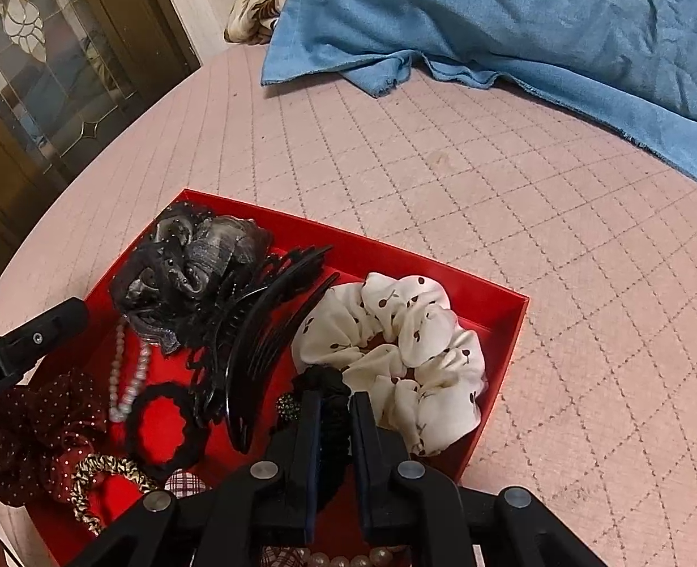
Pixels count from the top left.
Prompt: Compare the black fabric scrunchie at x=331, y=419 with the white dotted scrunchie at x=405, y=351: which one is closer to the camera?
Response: the black fabric scrunchie

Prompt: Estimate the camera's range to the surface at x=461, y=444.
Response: approx. 116 millimetres

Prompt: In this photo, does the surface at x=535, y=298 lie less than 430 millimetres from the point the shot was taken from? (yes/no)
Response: yes

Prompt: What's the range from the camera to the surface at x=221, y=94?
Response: approx. 438 millimetres

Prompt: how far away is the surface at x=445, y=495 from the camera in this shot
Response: approx. 67 millimetres

